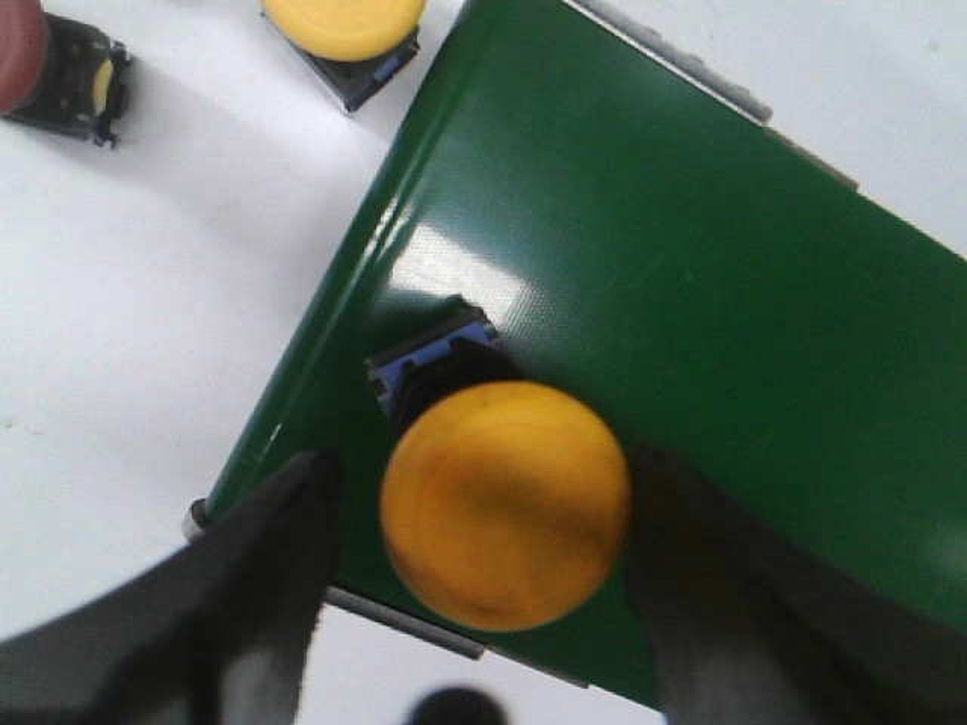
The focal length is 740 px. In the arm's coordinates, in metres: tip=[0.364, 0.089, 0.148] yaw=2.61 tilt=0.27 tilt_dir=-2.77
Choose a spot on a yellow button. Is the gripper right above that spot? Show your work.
Yellow button: at (330, 29)
Where the gripper would land: (482, 543)
Error right in the image: about -0.024 m
Error up in the image: about 0.089 m
Image right, in the arm's axes = (cos(yaw), sin(yaw)) = (cos(2.61), sin(2.61)) = (-0.862, 0.507)
Image up, in the arm's axes = (-sin(yaw), cos(yaw)) = (-0.507, -0.862)
Move = error right * image right + error up * image up = -0.024 * (-0.862, 0.507) + 0.089 * (-0.507, -0.862) = (-0.024, -0.089) m
Target = tip + move = (0.364, 0.089) + (-0.024, -0.089) = (0.340, 0.000) m
Length of the move = sqrt((-0.024)^2 + (-0.089)^2) = 0.092 m
Lined up (within 0.02 m)? 0.092 >= 0.02, so no
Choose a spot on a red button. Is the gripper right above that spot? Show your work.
Red button: at (21, 64)
Where the gripper would land: (482, 543)
Error right in the image: about -0.086 m
Error up in the image: about 0.078 m
Image right, in the arm's axes = (cos(yaw), sin(yaw)) = (cos(2.61), sin(2.61)) = (-0.862, 0.507)
Image up, in the arm's axes = (-sin(yaw), cos(yaw)) = (-0.507, -0.862)
Move = error right * image right + error up * image up = -0.086 * (-0.862, 0.507) + 0.078 * (-0.507, -0.862) = (0.035, -0.111) m
Target = tip + move = (0.364, 0.089) + (0.035, -0.111) = (0.399, -0.022) m
Length of the move = sqrt(0.035^2 + (-0.111)^2) = 0.116 m
Lined up (within 0.02 m)? 0.116 >= 0.02, so no
